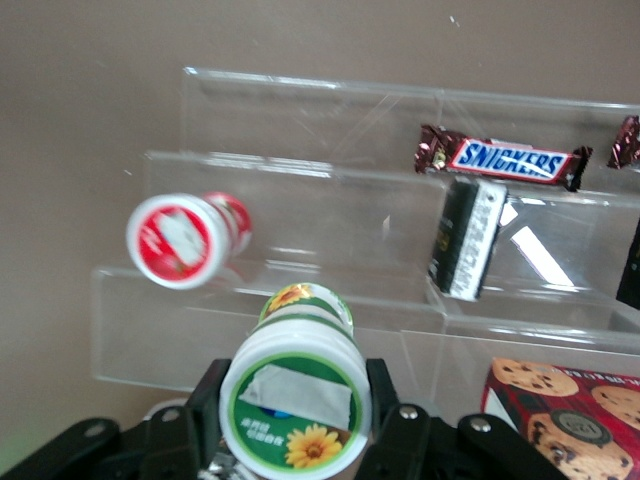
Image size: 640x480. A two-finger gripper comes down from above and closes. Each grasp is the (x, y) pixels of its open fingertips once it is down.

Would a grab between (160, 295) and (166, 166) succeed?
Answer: Yes

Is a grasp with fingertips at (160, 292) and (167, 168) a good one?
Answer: Yes

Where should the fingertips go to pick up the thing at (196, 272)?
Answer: [[191, 173], [192, 295]]

